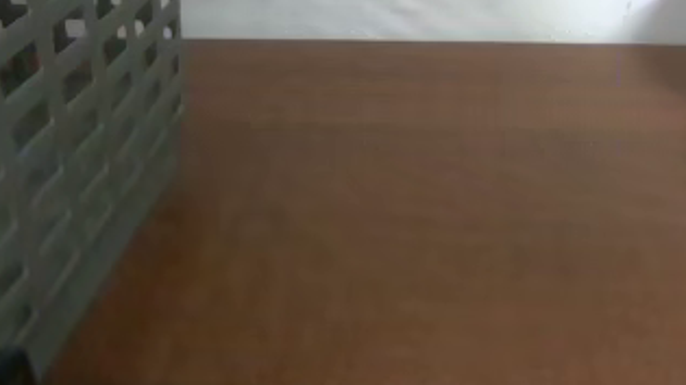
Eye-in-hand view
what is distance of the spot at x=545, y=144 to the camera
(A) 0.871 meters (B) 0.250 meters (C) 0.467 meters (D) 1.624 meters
C
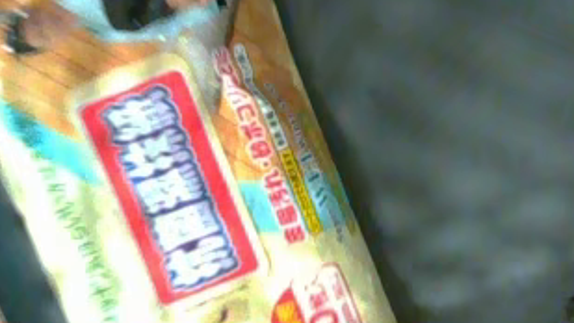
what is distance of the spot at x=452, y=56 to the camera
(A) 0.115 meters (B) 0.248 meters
B
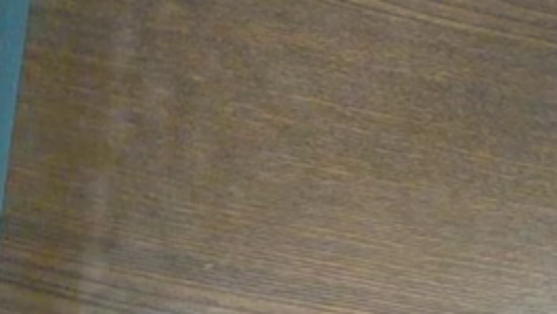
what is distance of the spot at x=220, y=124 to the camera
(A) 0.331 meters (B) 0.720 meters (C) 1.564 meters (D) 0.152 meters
A
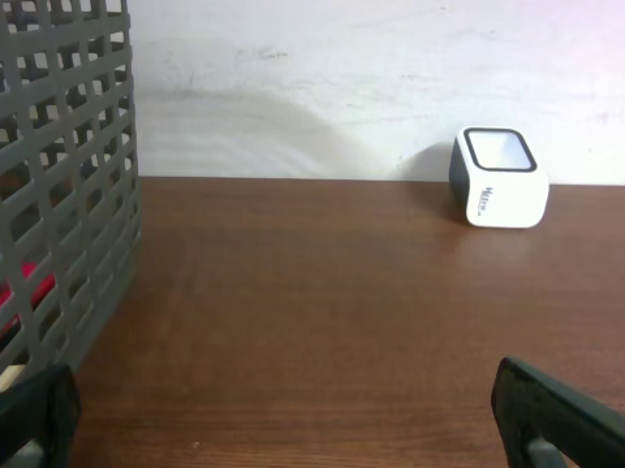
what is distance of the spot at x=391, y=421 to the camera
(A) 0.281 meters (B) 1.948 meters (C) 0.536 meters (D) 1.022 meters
A
